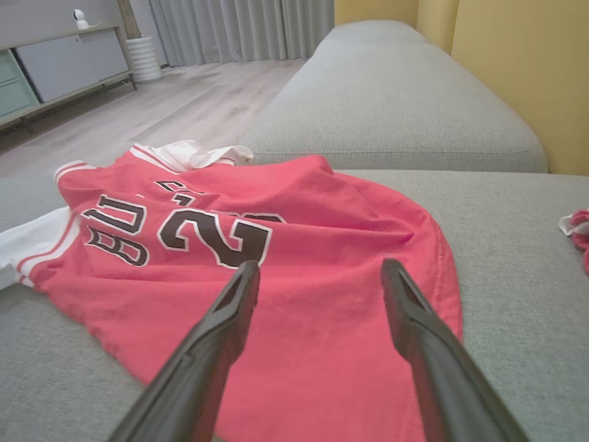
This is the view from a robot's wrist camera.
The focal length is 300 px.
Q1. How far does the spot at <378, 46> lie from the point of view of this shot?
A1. 1130mm, roughly.

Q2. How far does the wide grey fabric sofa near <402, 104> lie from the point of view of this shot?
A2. 567mm, roughly.

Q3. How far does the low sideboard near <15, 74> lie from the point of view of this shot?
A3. 1842mm, roughly.

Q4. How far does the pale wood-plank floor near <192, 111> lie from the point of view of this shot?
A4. 2051mm, roughly.

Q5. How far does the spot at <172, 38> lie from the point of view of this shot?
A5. 3592mm, roughly.

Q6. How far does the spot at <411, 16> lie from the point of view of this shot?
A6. 2192mm, roughly.

